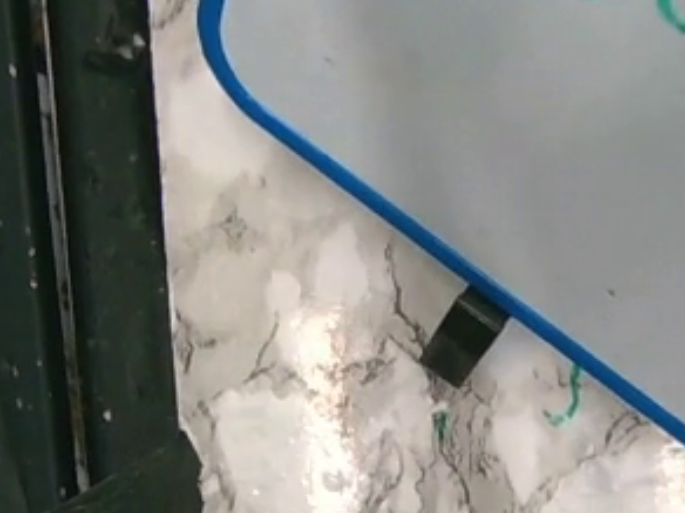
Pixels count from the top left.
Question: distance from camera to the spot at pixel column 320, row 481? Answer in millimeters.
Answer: 258 mm from the camera.

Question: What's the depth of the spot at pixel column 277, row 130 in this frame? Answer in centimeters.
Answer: About 22.9 cm from the camera.

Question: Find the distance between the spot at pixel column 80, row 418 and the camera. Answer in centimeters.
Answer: The spot at pixel column 80, row 418 sits about 27.6 cm away.

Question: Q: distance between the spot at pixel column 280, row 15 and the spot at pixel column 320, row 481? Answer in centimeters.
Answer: They're about 12.5 cm apart.

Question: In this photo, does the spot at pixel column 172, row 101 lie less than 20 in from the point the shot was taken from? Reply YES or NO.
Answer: YES

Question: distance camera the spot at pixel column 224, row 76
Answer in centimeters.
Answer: 22.7 cm from the camera.

